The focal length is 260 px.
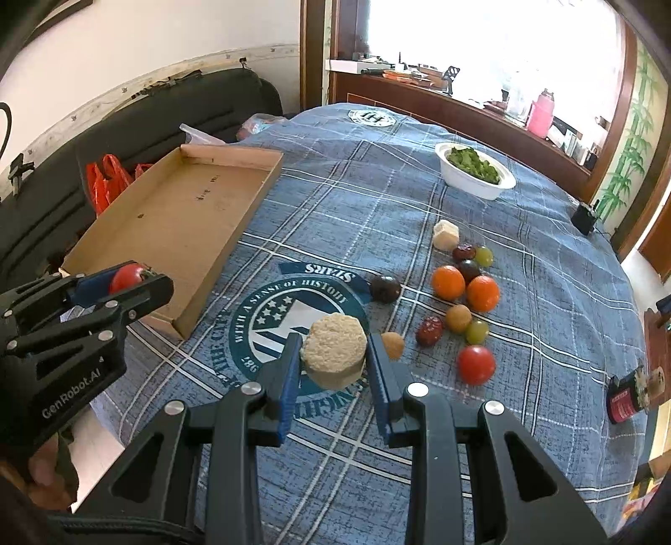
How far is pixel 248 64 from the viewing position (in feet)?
3.370

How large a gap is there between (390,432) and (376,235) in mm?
252

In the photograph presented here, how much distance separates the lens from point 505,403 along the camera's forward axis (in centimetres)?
16.7

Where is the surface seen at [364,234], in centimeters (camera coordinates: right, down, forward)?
(3.7, -4.9, 29.4)

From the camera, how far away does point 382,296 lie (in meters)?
0.227

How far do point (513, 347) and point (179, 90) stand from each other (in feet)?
4.567

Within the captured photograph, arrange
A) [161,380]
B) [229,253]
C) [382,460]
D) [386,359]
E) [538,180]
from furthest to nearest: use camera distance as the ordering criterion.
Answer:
1. [538,180]
2. [229,253]
3. [161,380]
4. [382,460]
5. [386,359]

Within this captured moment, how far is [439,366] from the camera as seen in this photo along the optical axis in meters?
0.195

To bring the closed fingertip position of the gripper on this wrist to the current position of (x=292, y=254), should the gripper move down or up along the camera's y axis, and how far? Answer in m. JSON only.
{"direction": "up", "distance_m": 0.060}

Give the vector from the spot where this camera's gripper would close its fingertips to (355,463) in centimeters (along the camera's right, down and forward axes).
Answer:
(1.5, 9.4, 1.6)

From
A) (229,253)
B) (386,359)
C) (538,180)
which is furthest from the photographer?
(538,180)

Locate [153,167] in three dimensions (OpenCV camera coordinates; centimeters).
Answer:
(-28.2, -17.2, 30.8)

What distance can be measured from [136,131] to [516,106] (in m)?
1.440

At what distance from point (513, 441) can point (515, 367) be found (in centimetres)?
19.3

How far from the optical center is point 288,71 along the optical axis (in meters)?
1.196

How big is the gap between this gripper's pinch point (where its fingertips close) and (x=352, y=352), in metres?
0.025

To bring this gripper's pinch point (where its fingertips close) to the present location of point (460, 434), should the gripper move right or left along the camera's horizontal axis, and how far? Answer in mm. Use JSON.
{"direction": "right", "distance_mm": 38}

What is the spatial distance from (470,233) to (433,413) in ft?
0.994

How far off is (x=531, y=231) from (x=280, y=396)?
430mm

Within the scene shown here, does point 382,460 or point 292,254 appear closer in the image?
point 382,460

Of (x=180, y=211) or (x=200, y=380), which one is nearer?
(x=200, y=380)

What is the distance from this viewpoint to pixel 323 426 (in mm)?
163

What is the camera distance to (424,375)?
19.0 cm

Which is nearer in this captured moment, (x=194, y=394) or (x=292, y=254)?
(x=194, y=394)

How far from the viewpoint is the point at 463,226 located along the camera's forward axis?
314 millimetres

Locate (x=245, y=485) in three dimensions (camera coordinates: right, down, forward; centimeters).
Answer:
(-1.9, 4.5, 4.0)

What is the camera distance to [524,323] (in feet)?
0.715
